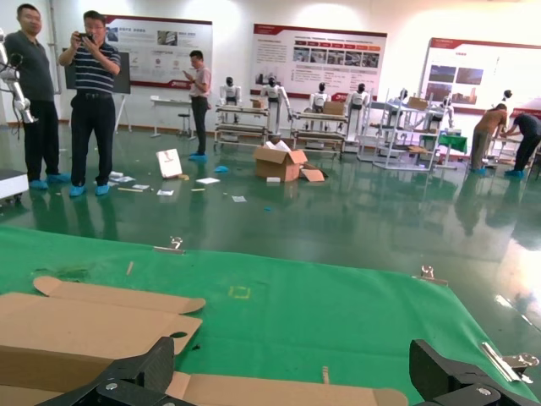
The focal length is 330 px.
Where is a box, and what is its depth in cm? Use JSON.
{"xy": [273, 162], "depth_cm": 439.0}
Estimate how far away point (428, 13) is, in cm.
473.5
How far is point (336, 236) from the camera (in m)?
2.894
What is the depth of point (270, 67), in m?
5.582
